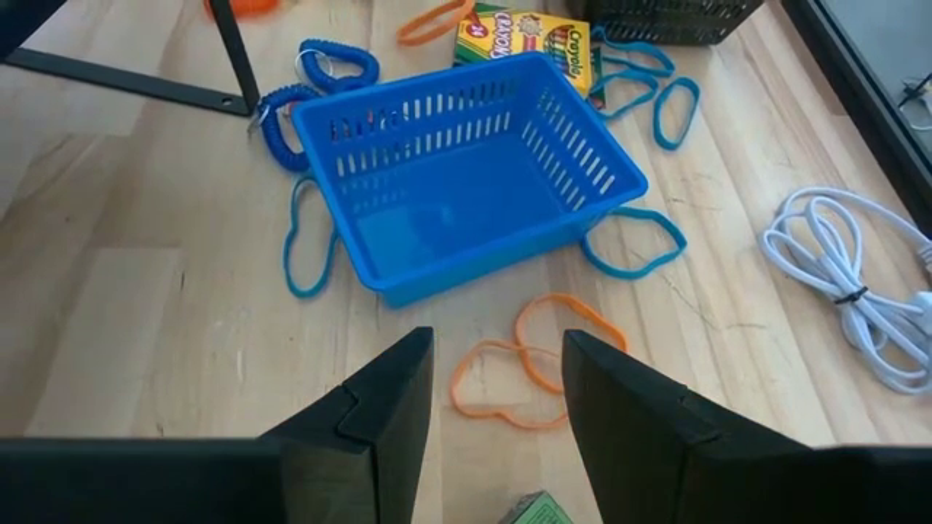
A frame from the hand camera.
the blue tray at (459, 166) from gripper fingertips: 20.8 cm.
